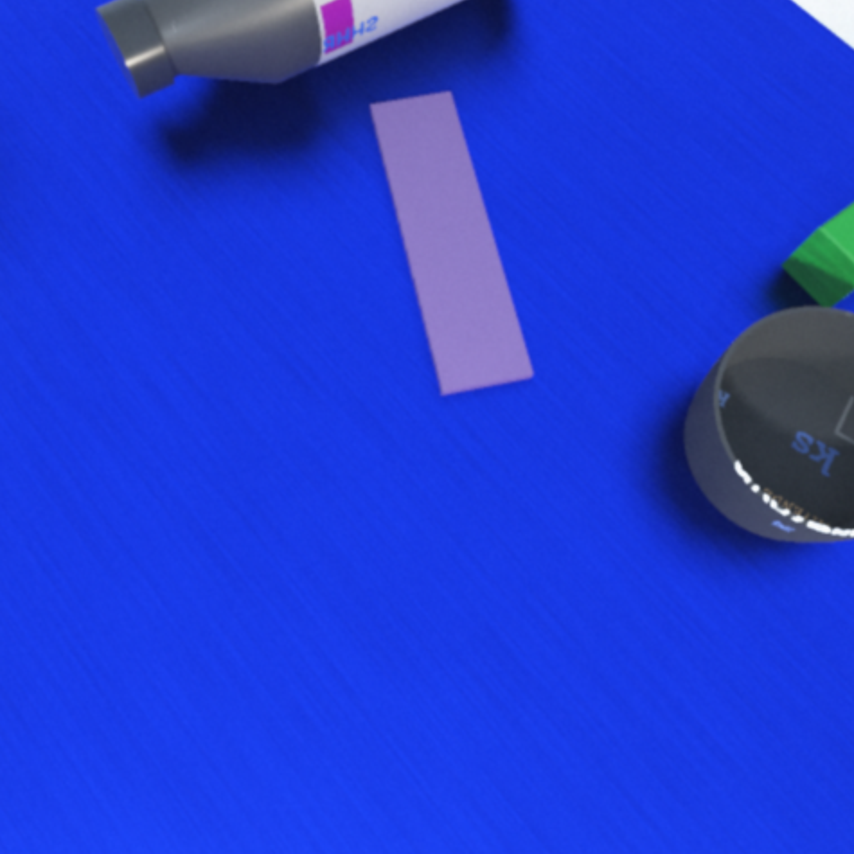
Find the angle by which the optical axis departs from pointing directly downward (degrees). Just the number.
18
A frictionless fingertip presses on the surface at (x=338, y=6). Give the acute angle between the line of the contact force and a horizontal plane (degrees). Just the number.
19
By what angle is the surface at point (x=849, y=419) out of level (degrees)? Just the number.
0
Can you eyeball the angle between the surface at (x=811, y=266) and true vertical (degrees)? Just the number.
0
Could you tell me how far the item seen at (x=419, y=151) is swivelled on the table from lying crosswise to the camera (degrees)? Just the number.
77
